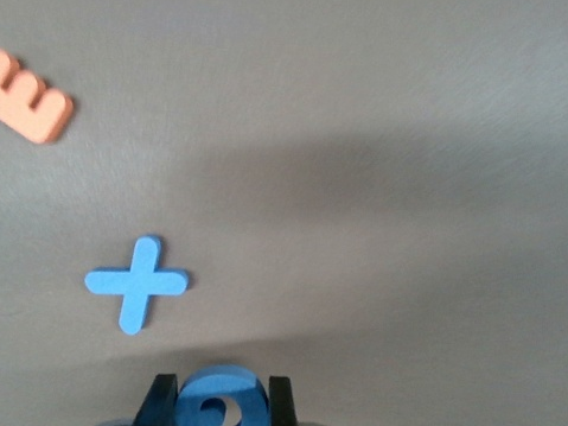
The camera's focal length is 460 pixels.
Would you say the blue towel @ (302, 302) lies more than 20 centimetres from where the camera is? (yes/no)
no blue towel visible
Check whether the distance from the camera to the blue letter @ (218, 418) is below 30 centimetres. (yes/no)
yes
